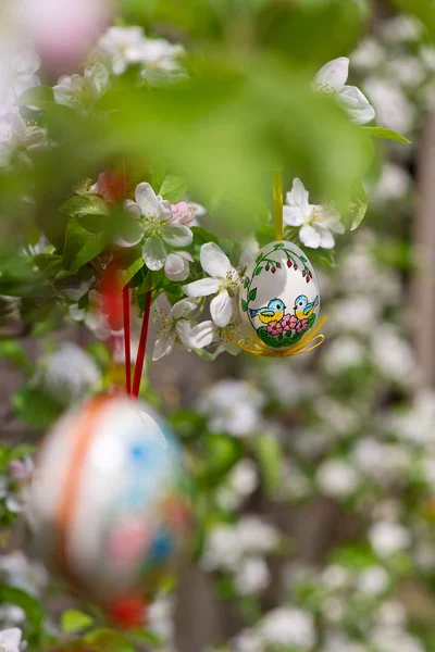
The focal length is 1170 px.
[INFO] length (the yellow bow): 4 cm
[INFO] real length of the white blossom at column 161, row 234: 5 cm
[INFO] distance from camera to the yellow bow: 59 cm
